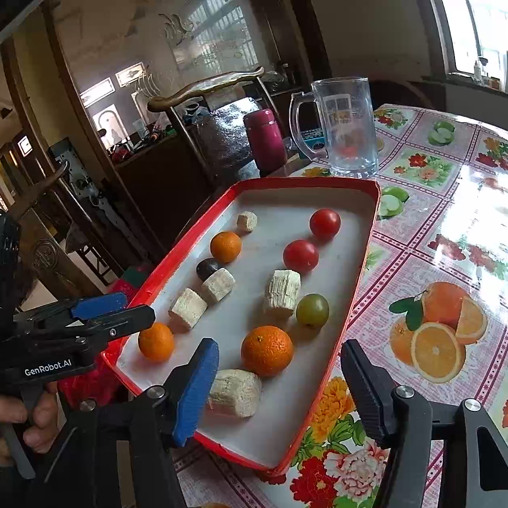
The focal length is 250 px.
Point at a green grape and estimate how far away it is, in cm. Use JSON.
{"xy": [313, 310], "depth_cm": 18.0}
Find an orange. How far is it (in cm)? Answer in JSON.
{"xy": [267, 350], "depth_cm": 15.7}
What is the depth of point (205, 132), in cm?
62.0
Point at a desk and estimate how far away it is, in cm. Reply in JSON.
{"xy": [473, 251], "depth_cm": 19.6}
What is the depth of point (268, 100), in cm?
73.6
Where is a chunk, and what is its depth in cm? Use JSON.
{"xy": [234, 392], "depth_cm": 14.1}
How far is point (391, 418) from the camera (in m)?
0.063
